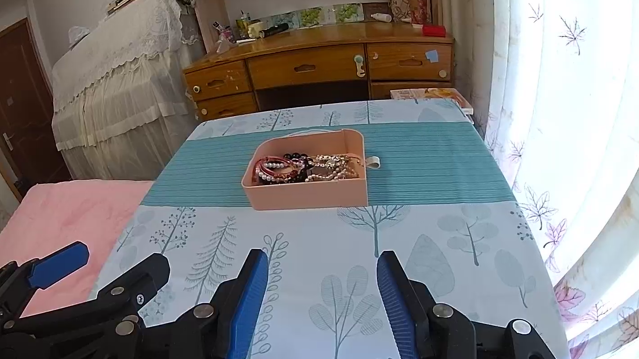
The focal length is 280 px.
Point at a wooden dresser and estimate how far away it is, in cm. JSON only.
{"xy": [353, 61], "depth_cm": 105.5}
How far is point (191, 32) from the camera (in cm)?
123.2
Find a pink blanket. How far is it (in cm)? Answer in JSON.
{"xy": [88, 211], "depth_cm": 76.7}
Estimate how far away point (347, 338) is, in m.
0.271
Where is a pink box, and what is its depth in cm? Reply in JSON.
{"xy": [331, 193], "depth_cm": 41.0}
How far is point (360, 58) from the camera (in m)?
1.045
